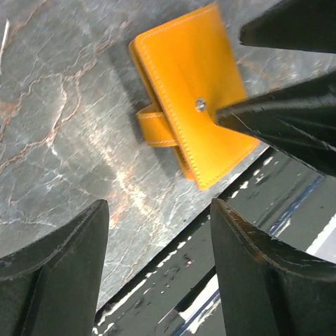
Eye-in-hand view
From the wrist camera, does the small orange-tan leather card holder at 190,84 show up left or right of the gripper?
Right.
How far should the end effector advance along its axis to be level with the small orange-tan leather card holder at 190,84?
0.077 m.
